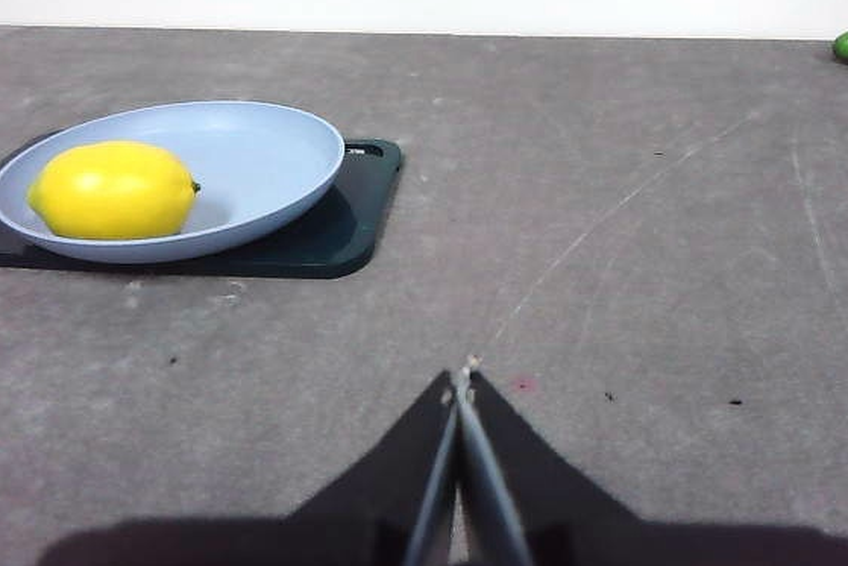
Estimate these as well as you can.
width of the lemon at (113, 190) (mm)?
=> about 51 millimetres
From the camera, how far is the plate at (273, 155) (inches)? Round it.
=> about 18 inches
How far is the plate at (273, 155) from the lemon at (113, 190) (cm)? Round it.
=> about 13 centimetres
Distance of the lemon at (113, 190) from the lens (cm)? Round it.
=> about 34 centimetres
